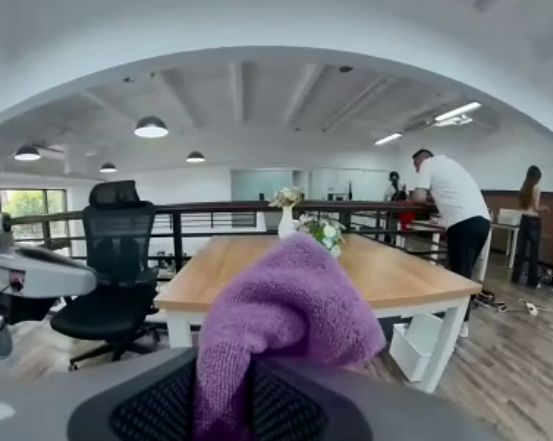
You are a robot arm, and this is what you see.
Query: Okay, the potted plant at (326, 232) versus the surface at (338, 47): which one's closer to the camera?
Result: potted plant at (326, 232)
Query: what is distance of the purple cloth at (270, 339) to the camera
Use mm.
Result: 86
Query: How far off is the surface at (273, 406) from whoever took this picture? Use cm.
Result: 7.2
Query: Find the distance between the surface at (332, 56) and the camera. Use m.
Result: 1.575
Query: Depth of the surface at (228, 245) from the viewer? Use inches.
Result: 45.2
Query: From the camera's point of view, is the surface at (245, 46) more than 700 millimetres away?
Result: yes
